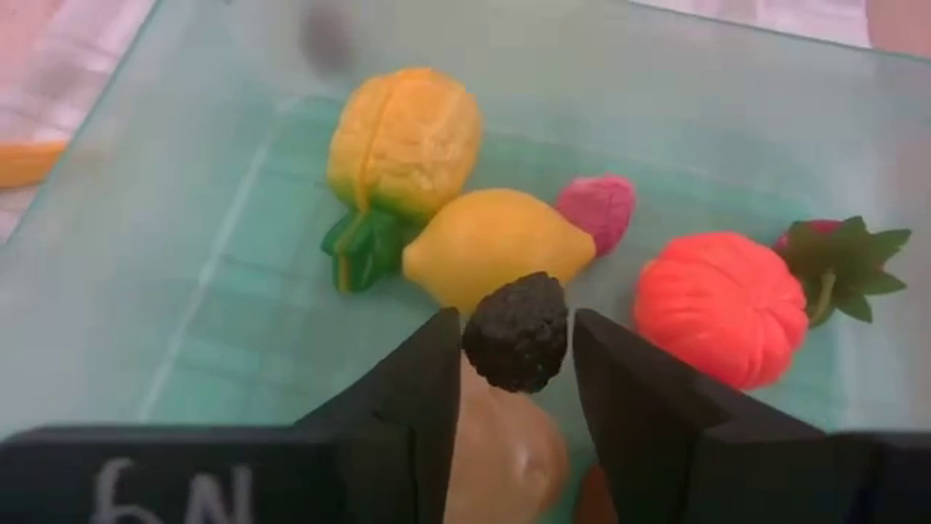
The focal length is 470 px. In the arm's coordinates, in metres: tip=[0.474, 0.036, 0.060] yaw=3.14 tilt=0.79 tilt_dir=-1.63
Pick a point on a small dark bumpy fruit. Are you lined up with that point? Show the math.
Small dark bumpy fruit: at (515, 332)
Where the gripper would land if it went straight down: (509, 338)
Error right in the image ≈ 0.000 m
Error up in the image ≈ 0.000 m
Image right, in the arm's axes = (cos(yaw), sin(yaw)) = (cos(3.14), sin(3.14)) = (-1.000, 0.002)
Image up, in the arm's axes = (-sin(yaw), cos(yaw)) = (-0.002, -1.000)
Move = error right × image right + error up × image up = 0.000 × (-1.000, 0.002) + 0.000 × (-0.002, -1.000) = (0.000, 0.000) m
New position = tip + move = (0.474, 0.036) + (0.000, 0.000) = (0.474, 0.036) m
Length of the move = √(0.000² + 0.000²) = 0.000 m
Lined up (within 0.02 m)? 0.000 < 0.02, so yes
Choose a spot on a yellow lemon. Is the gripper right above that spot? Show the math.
Yellow lemon: at (498, 248)
Where the gripper would land if it went straight down: (509, 338)
Error right in the image ≈ 0.001 m
Error up in the image ≈ 0.035 m
Image right, in the arm's axes = (cos(yaw), sin(yaw)) = (cos(3.14), sin(3.14)) = (-1.000, 0.002)
Image up, in the arm's axes = (-sin(yaw), cos(yaw)) = (-0.002, -1.000)
Move = error right × image right + error up × image up = 0.001 × (-1.000, 0.002) + 0.035 × (-0.002, -1.000) = (-0.001, -0.035) m
New position = tip + move = (0.474, 0.036) + (-0.001, -0.035) = (0.473, 0.001) m
Length of the move = √((-0.001)² + (-0.035)²) = 0.035 m
Lined up (within 0.02 m)? 0.035 ≥ 0.02, so no
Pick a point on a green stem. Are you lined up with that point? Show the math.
Green stem: at (825, 297)
Where the gripper would land if it went straight down: (509, 338)
Error right in the image ≈ 0.109 m
Error up in the image ≈ 0.023 m
Image right, in the arm's axes = (cos(yaw), sin(yaw)) = (cos(3.14), sin(3.14)) = (-1.000, 0.002)
Image up, in the arm's axes = (-sin(yaw), cos(yaw)) = (-0.002, -1.000)
Move = error right × image right + error up × image up = 0.109 × (-1.000, 0.002) + 0.023 × (-0.002, -1.000) = (-0.109, -0.023) m
New position = tip + move = (0.474, 0.036) + (-0.109, -0.023) = (0.365, 0.013) m
Length of the move = √((-0.109)² + (-0.023)²) = 0.111 m
Lined up (within 0.02 m)? 0.111 ≥ 0.02, so no
